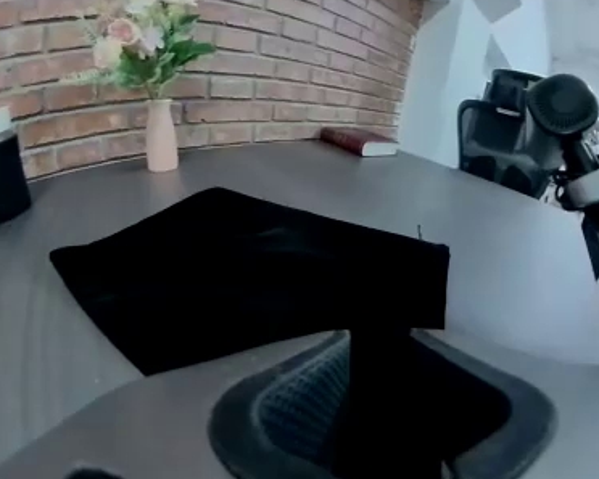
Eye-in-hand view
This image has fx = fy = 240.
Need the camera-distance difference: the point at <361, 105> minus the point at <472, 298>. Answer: 62.0 centimeters
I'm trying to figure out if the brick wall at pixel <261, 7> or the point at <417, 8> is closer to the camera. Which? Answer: the brick wall at pixel <261, 7>
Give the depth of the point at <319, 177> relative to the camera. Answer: 46.4 centimeters
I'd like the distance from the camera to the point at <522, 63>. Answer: 121.6 centimeters
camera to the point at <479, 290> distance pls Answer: 20.8 centimeters
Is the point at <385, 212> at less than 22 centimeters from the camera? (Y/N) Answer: N
